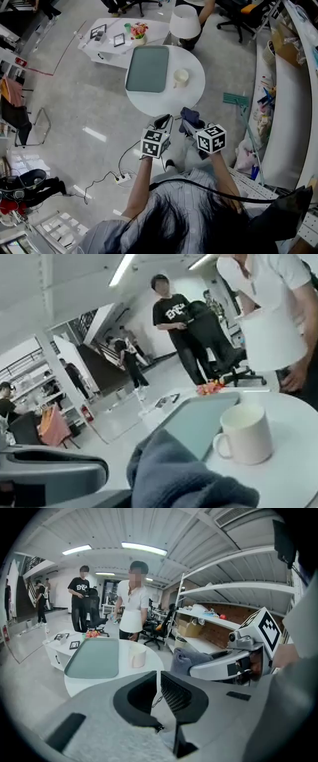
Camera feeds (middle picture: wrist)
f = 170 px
Depth comparison of the spot at [182, 267] and the spot at [26, 382]: the farther is the spot at [182, 267].
Depth comparison of the spot at [35, 473] and the spot at [30, 269]: the farther is the spot at [30, 269].
Depth comparison of the spot at [274, 413] and the spot at [135, 306]: the farther is the spot at [135, 306].
